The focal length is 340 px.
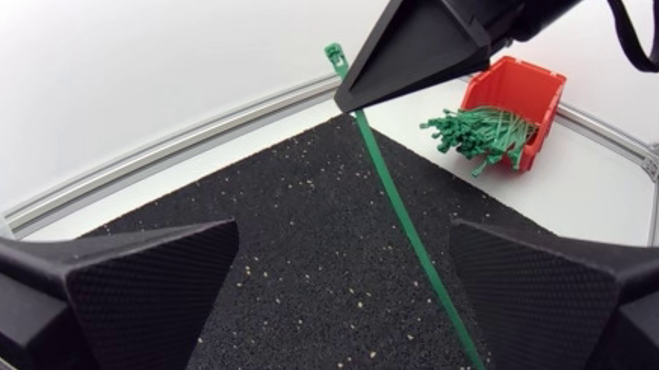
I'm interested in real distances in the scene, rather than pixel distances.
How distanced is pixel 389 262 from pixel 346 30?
0.542 m

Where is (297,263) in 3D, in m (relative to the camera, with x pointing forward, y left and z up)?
(0.388, 0.037, -0.091)

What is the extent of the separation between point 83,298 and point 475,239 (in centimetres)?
9.0

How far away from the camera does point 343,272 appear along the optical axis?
0.379 m

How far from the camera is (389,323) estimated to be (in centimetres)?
32.8

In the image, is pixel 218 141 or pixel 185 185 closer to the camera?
pixel 185 185

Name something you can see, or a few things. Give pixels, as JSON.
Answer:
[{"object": "tie", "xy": [419, 239]}]

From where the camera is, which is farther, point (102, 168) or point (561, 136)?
point (561, 136)

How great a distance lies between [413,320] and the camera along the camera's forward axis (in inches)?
12.91

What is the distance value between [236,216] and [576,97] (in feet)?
2.393

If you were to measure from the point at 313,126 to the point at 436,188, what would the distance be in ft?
0.818

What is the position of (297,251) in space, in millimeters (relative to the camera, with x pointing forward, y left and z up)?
(403, 39, -80)

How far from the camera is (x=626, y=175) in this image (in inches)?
19.17

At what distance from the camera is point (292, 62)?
663 millimetres

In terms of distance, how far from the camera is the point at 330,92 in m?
0.714

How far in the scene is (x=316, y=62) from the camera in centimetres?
70.2

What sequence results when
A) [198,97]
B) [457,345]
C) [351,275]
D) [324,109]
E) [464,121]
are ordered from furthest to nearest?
[324,109]
[198,97]
[464,121]
[351,275]
[457,345]

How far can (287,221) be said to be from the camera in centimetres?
43.8
